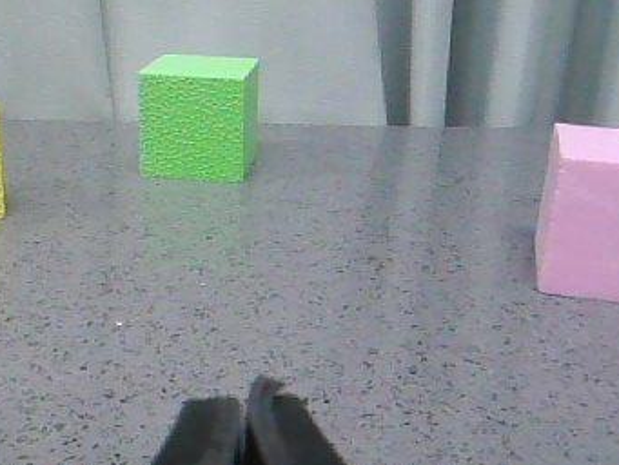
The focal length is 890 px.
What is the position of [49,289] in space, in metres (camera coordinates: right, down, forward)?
(-0.108, 0.024, 0.364)

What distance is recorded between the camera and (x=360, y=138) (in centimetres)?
61.5

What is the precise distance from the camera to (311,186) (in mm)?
513

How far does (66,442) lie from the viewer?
0.27 meters

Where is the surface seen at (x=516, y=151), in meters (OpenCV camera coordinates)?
(0.134, -0.053, 0.596)

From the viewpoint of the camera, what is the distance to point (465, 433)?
0.28 metres

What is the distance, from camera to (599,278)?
37.9 centimetres

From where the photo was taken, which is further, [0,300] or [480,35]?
[480,35]

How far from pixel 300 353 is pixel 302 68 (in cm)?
34.9

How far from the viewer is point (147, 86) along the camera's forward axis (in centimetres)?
49.4

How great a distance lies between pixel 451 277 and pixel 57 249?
7.08 inches

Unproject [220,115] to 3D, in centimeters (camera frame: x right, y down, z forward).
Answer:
(-5.0, -6.6, 49.7)

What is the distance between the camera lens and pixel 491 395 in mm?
306

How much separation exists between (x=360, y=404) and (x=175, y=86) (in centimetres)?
25.8

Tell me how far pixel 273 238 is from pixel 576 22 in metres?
0.36

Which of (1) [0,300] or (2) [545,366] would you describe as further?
(1) [0,300]

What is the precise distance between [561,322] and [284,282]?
0.372ft

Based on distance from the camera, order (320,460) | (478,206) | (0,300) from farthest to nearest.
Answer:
(478,206) > (0,300) > (320,460)

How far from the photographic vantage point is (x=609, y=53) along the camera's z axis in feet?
2.21

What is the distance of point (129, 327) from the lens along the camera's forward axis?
33.6 centimetres

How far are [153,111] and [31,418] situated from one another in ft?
0.84

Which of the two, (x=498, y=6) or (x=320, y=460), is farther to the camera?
(x=498, y=6)

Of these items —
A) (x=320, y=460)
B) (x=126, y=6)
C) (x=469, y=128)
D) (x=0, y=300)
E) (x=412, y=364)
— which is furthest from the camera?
(x=469, y=128)
